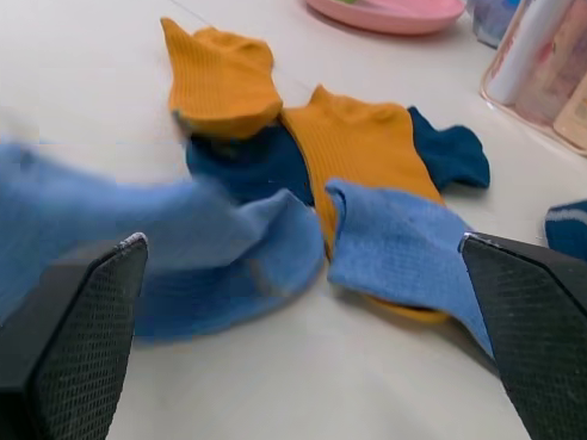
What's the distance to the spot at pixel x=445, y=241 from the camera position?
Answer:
approx. 239 mm
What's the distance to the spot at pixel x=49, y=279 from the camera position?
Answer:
approx. 72 mm
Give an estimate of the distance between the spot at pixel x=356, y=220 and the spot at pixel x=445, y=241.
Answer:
approx. 49 mm
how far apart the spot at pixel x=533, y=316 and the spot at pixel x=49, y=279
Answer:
approx. 79 mm
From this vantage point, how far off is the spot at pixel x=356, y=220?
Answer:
approx. 227 mm
